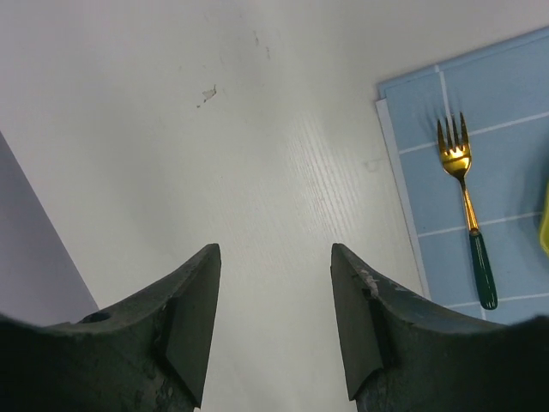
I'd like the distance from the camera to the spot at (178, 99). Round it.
Close to 33 cm.
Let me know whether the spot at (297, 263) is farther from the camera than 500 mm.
No.
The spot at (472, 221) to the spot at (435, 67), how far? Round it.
About 14 cm.
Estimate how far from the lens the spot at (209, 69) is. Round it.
Around 31 cm.
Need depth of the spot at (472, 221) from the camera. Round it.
It's about 30 cm away.
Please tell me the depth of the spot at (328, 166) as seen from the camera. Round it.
Depth: 32 cm.
